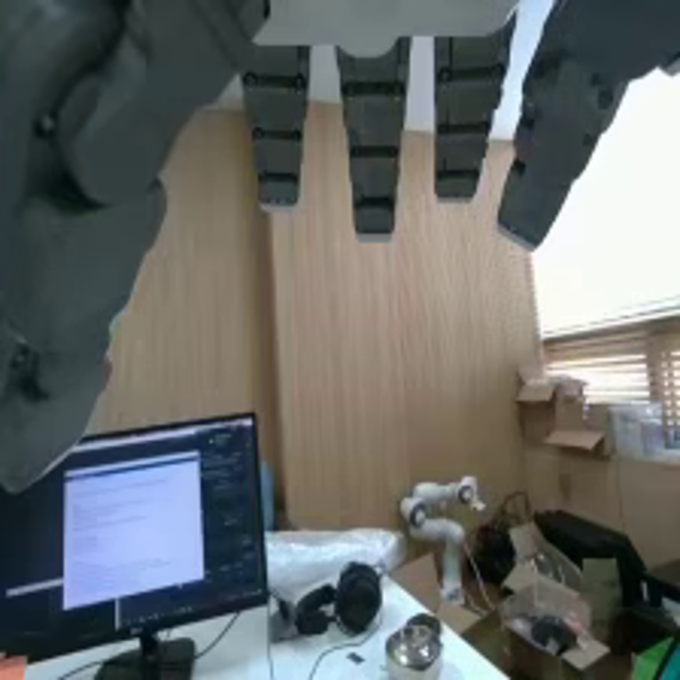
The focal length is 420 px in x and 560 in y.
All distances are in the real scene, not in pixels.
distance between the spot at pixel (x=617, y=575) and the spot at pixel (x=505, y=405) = 1.3 meters.
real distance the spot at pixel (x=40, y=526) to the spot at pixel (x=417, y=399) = 2.4 meters.
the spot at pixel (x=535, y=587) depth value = 2.1 meters.
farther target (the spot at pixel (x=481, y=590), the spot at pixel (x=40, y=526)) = The spot at pixel (x=481, y=590).
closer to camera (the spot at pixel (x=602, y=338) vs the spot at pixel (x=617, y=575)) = The spot at pixel (x=617, y=575).
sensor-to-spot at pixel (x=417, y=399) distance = 2.9 meters.
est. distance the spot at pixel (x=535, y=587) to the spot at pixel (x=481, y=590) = 0.8 meters.
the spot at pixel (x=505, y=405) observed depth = 3.2 meters.
